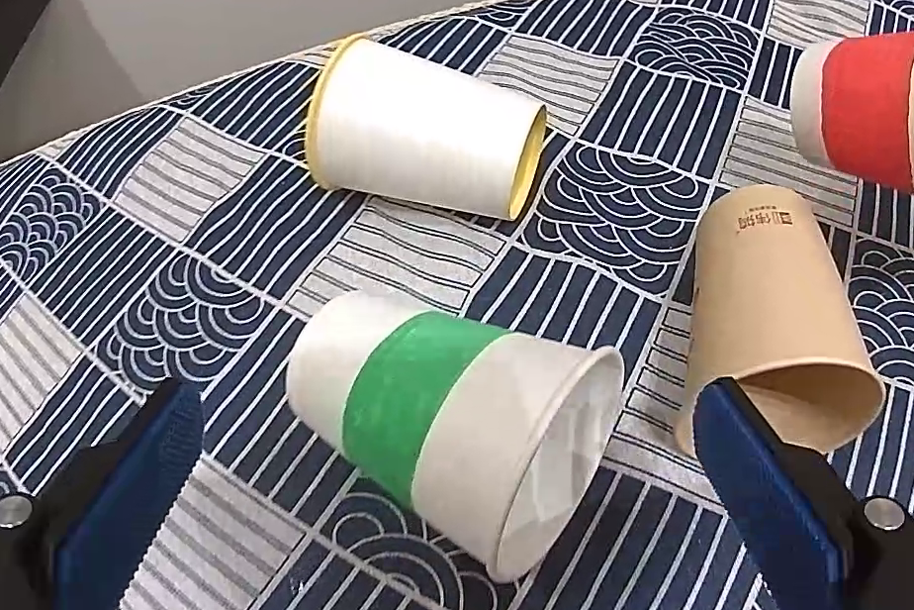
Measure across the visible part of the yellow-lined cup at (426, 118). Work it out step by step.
Physical span ≈ 6.0 cm
Edge pixels: (409, 202), (438, 65)
Span in pixels = √((438 - 409)² + (202 - 65)²) = 140 px
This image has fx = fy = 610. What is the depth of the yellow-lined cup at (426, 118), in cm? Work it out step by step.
Distance = focal length · physical span / span in pixels = 610 · 6.0 / 140 = 26.1 cm
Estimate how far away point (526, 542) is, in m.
0.17
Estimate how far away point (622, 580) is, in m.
0.17
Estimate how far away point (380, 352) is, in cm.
17.4
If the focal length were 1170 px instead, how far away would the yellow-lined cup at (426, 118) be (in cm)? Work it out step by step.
Distance = focal length · physical span / span in pixels = 1170 · 6.0 / 140 = 50.1 cm
